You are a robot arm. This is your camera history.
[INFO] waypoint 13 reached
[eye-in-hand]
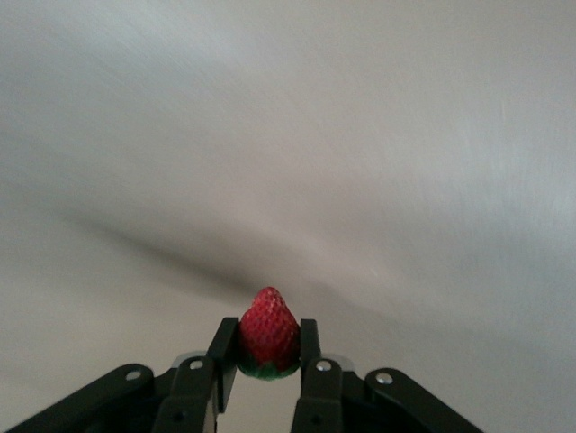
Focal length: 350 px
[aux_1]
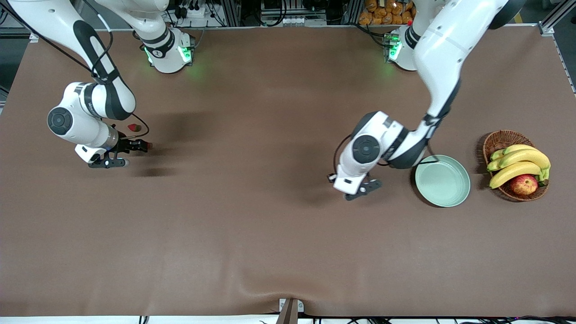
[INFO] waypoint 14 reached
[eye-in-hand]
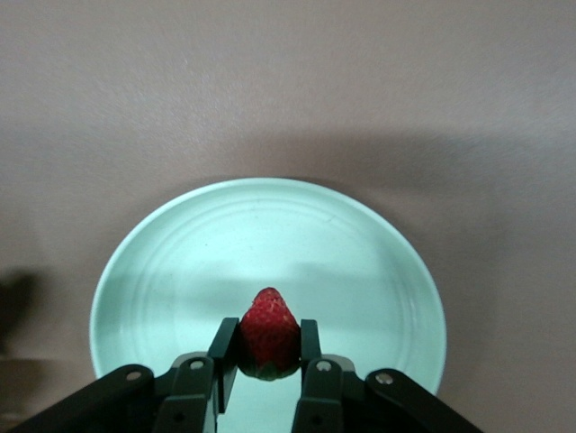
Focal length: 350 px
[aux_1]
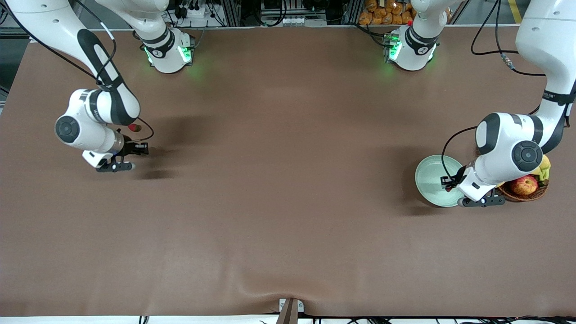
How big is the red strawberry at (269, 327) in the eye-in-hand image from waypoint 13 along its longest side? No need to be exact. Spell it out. forty millimetres
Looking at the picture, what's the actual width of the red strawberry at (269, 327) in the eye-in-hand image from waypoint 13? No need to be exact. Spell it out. twenty-seven millimetres
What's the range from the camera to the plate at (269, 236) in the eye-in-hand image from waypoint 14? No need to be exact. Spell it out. two hundred two millimetres
